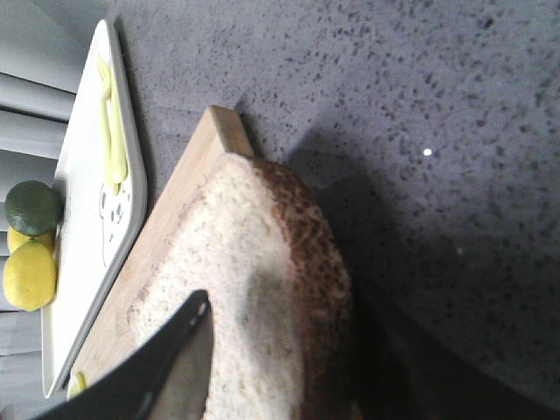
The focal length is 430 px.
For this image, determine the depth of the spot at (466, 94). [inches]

The distance between the lens and the spot at (466, 94) is 4.3 in.

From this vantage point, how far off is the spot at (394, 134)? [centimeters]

In camera coordinates, the spot at (394, 134) has a depth of 12.8 cm.

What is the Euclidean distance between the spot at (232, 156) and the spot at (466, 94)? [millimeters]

The estimated distance from the spot at (466, 94) to the spot at (232, 156) is 66 mm.

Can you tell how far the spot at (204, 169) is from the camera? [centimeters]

The z-distance from the camera to the spot at (204, 169) is 18.2 cm.

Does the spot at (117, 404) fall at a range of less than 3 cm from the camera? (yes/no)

no

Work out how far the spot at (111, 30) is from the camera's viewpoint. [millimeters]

From the lens, the spot at (111, 30) is about 375 mm away.

